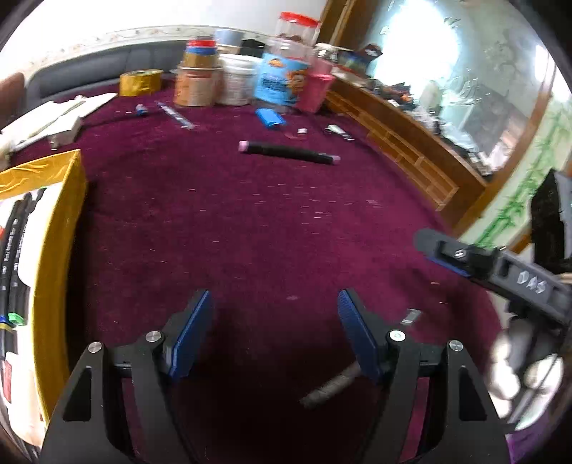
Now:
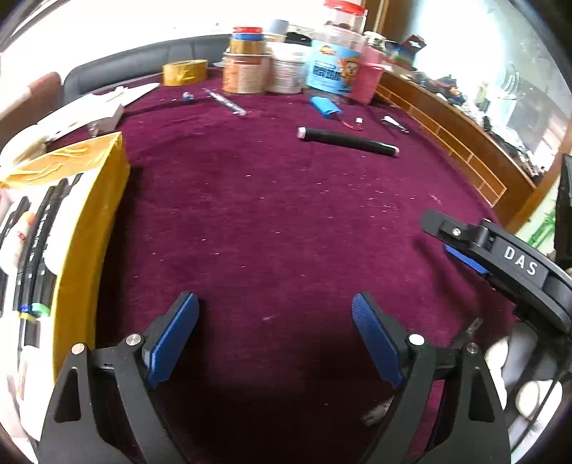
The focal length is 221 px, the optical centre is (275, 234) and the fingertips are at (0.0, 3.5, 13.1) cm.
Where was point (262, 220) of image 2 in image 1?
[202, 230]
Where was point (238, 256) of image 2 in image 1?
[181, 264]
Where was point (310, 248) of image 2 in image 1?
[245, 255]
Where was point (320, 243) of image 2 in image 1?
[255, 249]
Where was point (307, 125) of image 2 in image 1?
[250, 138]
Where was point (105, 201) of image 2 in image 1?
[68, 215]
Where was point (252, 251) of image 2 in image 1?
[193, 259]
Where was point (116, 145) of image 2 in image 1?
[76, 162]
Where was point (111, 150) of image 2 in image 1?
[71, 167]
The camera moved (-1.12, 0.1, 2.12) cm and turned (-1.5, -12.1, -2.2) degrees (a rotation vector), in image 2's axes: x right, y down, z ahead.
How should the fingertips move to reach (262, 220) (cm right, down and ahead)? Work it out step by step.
In image 1: (202, 230)
Lens distortion: too large to triangulate
Depth ≈ 16.1 cm
Right of the camera = (x - centre x) * depth / focal length = (262 - 275) * 16.1 / 221 = -0.9 cm
Down from the camera = (y - centre y) * depth / focal length = (220 - 234) * 16.1 / 221 = -1.0 cm
Offset = (right, down, depth) - fingertips = (-0.9, -1.0, 16.1) - (0.0, 3.5, 13.1) = (-0.9, -4.5, 3.0) cm
Would the fingertips close on that exact spot? no
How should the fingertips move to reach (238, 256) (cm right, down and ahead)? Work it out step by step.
In image 1: (181, 264)
Lens distortion: small
Corrected for the turn = (181, 264) rotated by (1.5, 12.1, 2.2) degrees = (232, 254)
Disparity in x = 232 - 238 = -6 px, too small to triangulate
Depth ≈ 14.0 cm
Right of the camera = (x - centre x) * depth / focal length = (238 - 275) * 14.0 / 221 = -2.3 cm
Down from the camera = (y - centre y) * depth / focal length = (256 - 234) * 14.0 / 221 = 1.4 cm
Offset = (right, down, depth) - fingertips = (-2.3, 1.4, 14.0) - (0.0, 3.5, 13.1) = (-2.3, -2.1, 0.9) cm
Would the fingertips close on that exact spot? maybe
